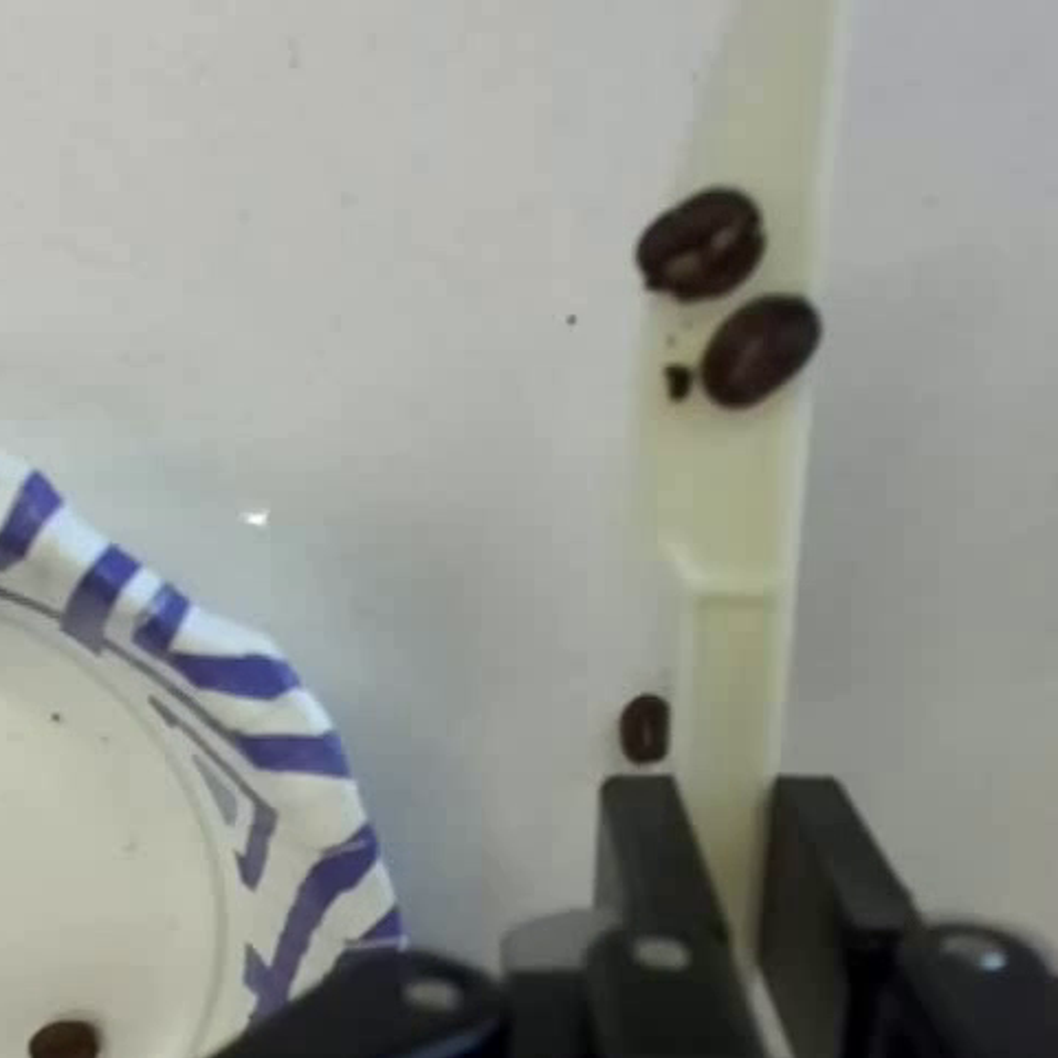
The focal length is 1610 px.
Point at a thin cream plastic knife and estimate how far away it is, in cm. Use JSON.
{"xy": [729, 458], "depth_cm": 14.4}
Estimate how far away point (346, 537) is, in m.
0.222
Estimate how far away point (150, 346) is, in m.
0.215
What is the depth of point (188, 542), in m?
0.222
